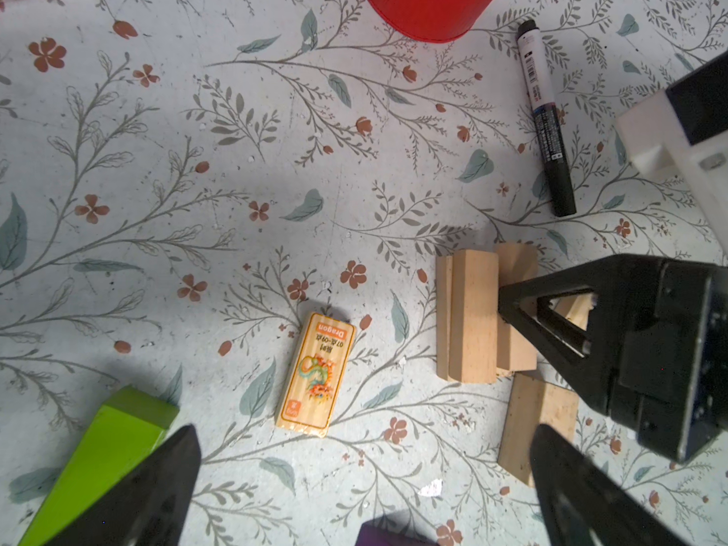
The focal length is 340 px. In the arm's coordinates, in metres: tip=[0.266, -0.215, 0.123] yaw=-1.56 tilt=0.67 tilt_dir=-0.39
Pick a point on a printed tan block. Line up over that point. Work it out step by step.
Printed tan block: at (318, 373)
Where the gripper would land: (309, 377)
Offset right in the picture ≈ 0.006 m
Offset up in the picture ≈ 0.001 m
Picture right, in the arm's axes = (cos(yaw), sin(yaw)) = (cos(-1.56), sin(-1.56)) = (0.011, -1.000)
Picture up, in the arm's axes = (-sin(yaw), cos(yaw)) = (1.000, 0.011)
Move = offset right × picture right + offset up × picture up = 0.006 × (0.011, -1.000) + 0.001 × (1.000, 0.011) = (0.001, -0.006) m
New position = tip + move = (0.266, -0.215) + (0.001, -0.006) = (0.267, -0.221) m
Length of the move = √(0.001² + (-0.006)²) = 0.006 m
Lined up before moving (within 0.02 m)? 0.006 < 0.02, so yes
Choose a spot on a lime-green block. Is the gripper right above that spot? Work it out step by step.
Lime-green block: at (109, 451)
Where the gripper would land: (309, 377)
Offset right in the picture ≈ -0.087 m
Offset up in the picture ≈ -0.021 m
Picture right, in the arm's axes = (cos(yaw), sin(yaw)) = (cos(-1.56), sin(-1.56)) = (0.011, -1.000)
Picture up, in the arm's axes = (-sin(yaw), cos(yaw)) = (1.000, 0.011)
Move = offset right × picture right + offset up × picture up = -0.087 × (0.011, -1.000) + (-0.021) × (1.000, 0.011) = (-0.022, 0.087) m
New position = tip + move = (0.266, -0.215) + (-0.022, 0.087) = (0.244, -0.128) m
Length of the move = √((-0.022)² + 0.087²) = 0.090 m
Lined up (within 0.02 m)? 0.090 ≥ 0.02, so no
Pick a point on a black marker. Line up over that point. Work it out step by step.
Black marker: at (544, 121)
Where the gripper would land: (309, 377)
Offset right in the picture ≈ 0.178 m
Offset up in the picture ≈ 0.167 m
Picture right, in the arm's axes = (cos(yaw), sin(yaw)) = (cos(-1.56), sin(-1.56)) = (0.011, -1.000)
Picture up, in the arm's axes = (-sin(yaw), cos(yaw)) = (1.000, 0.011)
Move = offset right × picture right + offset up × picture up = 0.178 × (0.011, -1.000) + 0.167 × (1.000, 0.011) = (0.169, -0.176) m
New position = tip + move = (0.266, -0.215) + (0.169, -0.176) = (0.435, -0.391) m
Length of the move = √(0.169² + (-0.176)²) = 0.244 m
Lined up before moving (within 0.02 m)? 0.244 ≥ 0.02, so no
